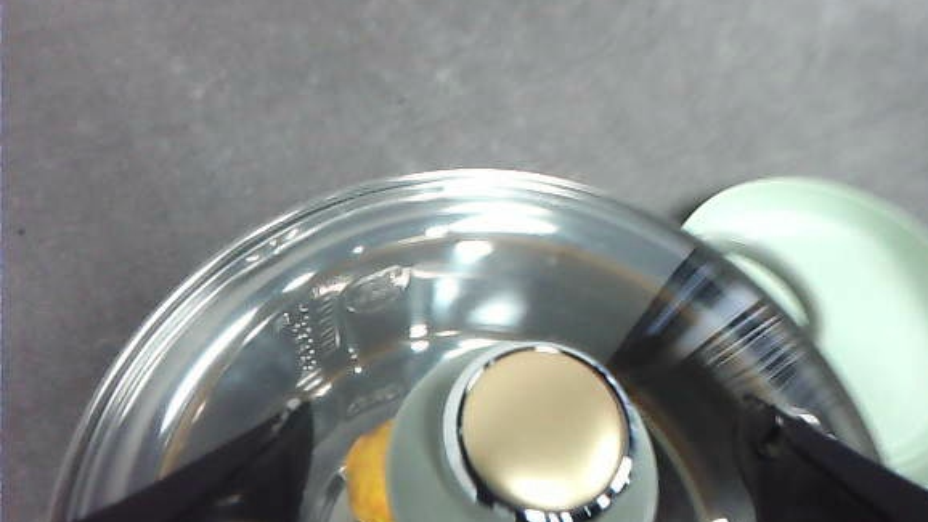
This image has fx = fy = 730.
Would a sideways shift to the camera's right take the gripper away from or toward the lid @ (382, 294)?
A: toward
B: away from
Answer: B
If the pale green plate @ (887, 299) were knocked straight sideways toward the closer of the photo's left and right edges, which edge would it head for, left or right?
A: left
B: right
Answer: B
